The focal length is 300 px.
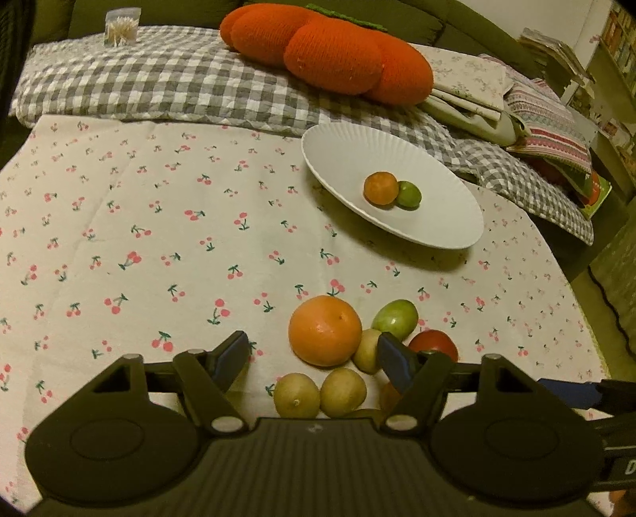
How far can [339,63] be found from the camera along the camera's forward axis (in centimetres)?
30.0

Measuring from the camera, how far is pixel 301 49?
288mm

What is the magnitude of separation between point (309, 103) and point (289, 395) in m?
0.347

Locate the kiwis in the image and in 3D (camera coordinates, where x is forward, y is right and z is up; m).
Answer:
(342, 392), at (0.146, 0.015, -0.066)

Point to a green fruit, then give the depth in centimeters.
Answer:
(394, 316), 19.4 centimeters

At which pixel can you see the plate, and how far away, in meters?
[346,147], 0.330 meters

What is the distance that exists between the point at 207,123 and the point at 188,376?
32.3cm

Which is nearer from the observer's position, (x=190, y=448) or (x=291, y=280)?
(x=190, y=448)

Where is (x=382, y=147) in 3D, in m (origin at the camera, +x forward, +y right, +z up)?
(0.352, 0.088, 0.154)

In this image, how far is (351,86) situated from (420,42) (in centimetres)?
61.2

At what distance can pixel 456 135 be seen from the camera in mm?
563

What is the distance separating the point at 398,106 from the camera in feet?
1.396

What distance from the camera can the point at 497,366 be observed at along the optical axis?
79mm

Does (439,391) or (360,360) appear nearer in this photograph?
(439,391)

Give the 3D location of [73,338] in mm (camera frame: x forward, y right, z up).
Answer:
(133, -147, -44)

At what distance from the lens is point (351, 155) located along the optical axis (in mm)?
330

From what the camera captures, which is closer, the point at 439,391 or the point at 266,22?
the point at 439,391

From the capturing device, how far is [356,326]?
16.8cm

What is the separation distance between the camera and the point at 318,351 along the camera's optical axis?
159 millimetres

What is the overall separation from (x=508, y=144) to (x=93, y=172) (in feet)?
2.497

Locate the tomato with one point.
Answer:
[433,344]
